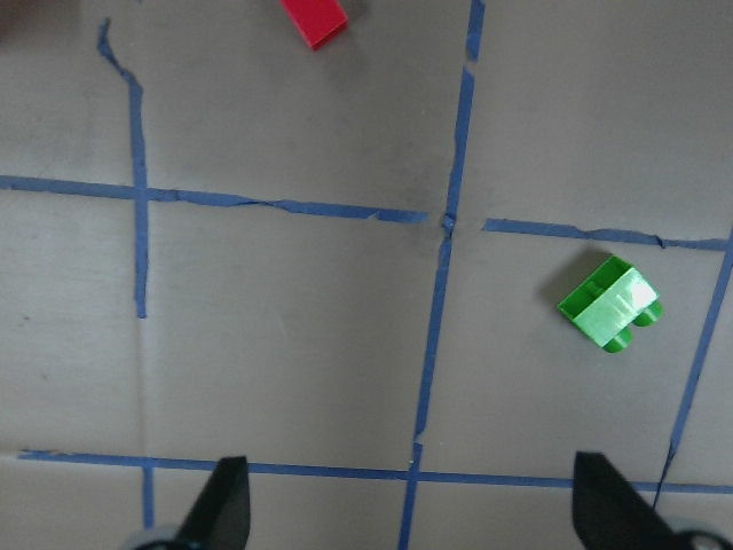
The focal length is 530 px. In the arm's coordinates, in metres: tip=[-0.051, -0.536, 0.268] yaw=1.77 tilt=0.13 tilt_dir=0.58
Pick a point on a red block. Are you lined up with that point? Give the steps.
Red block: pixel (318, 20)
Where the gripper would land: (366, 268)
Error right in the image ≈ -0.028 m
Error up in the image ≈ 0.178 m
Image right, in the arm's axes = (cos(yaw), sin(yaw)) = (cos(1.77), sin(1.77)) = (-0.198, 0.980)
Image up, in the arm's axes = (-sin(yaw), cos(yaw)) = (-0.980, -0.198)
Move = error right * image right + error up * image up = -0.028 * (-0.198, 0.980) + 0.178 * (-0.980, -0.198) = (-0.169, -0.063) m
Target = tip + move = (-0.051, -0.536) + (-0.169, -0.063) = (-0.220, -0.599) m
Length of the move = sqrt((-0.169)^2 + (-0.063)^2) = 0.180 m
Lined up (within 0.02 m)? 0.180 >= 0.02, so no
